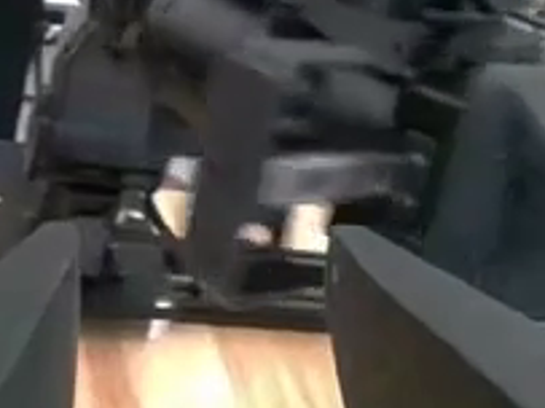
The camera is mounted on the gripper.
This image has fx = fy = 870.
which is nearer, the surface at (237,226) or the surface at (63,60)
surface at (237,226)

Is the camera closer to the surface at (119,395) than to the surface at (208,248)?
No.

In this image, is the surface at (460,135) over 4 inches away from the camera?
Yes.

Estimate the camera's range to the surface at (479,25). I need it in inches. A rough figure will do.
10

